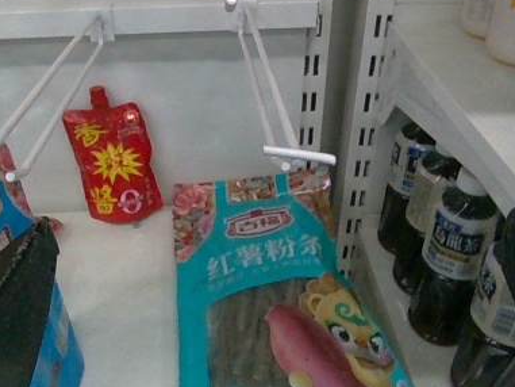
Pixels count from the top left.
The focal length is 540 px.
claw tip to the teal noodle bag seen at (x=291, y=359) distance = 39.5 centimeters
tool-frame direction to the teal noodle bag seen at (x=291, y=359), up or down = down
